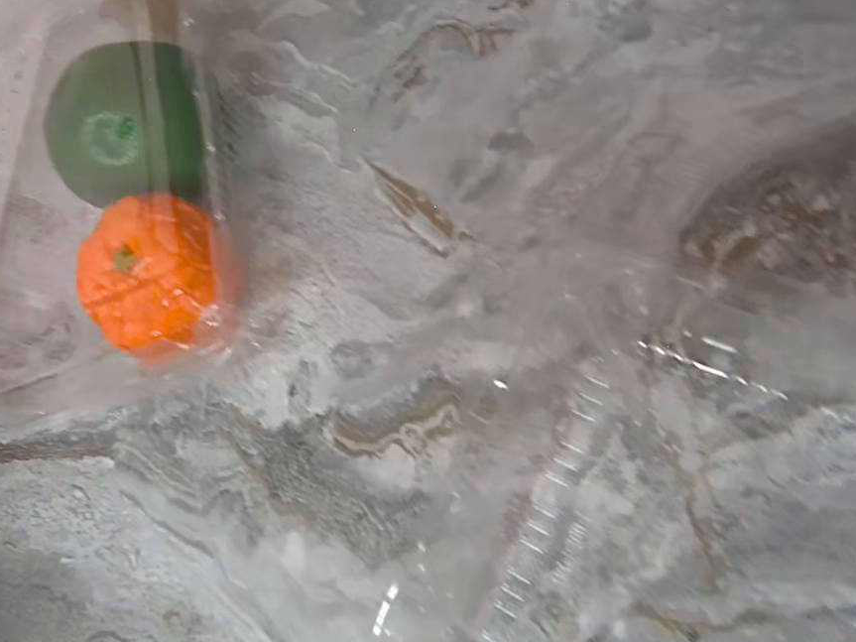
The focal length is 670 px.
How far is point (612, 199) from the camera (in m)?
0.239
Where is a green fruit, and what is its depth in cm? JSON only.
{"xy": [124, 105], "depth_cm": 25.9}
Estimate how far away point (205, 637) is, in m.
0.282
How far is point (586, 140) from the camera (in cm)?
24.6
